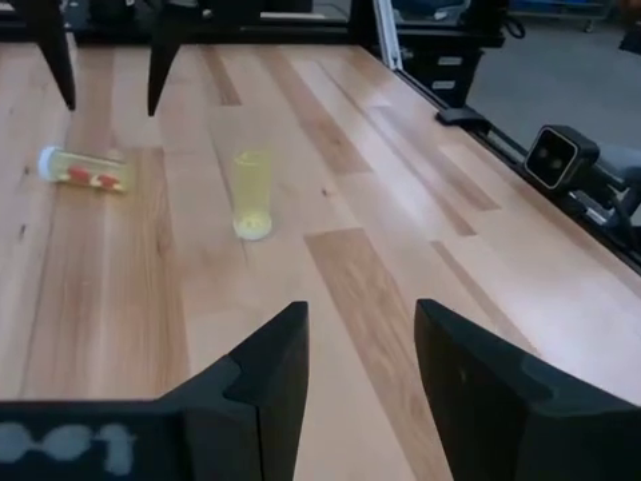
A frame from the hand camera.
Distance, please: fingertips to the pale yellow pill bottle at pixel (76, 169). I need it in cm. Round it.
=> 30
